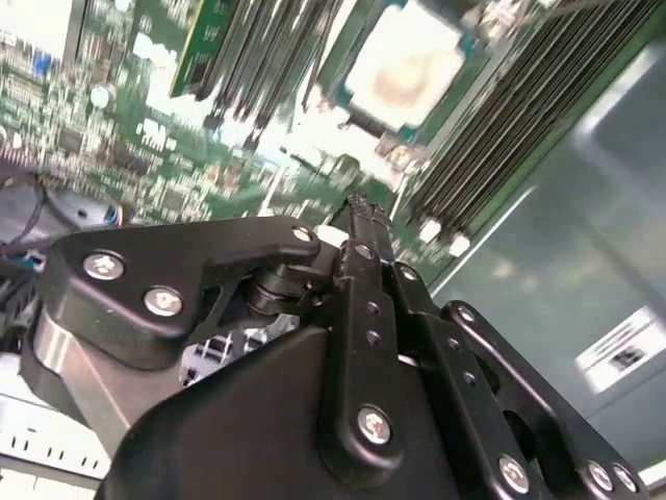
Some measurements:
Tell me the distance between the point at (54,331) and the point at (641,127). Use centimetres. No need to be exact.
The Euclidean distance from the point at (54,331) to the point at (641,127) measures 22 centimetres.
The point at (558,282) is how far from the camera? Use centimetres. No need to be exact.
Along the camera's viewing axis, the point at (558,282) is 18 centimetres out.
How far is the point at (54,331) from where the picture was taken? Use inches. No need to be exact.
In camera coordinates, the point at (54,331) has a depth of 3 inches.
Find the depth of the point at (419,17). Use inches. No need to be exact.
Measured from the camera, the point at (419,17) is 7 inches away.
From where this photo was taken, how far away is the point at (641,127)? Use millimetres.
The camera is separated from the point at (641,127) by 176 millimetres.
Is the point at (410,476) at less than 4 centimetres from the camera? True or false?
false
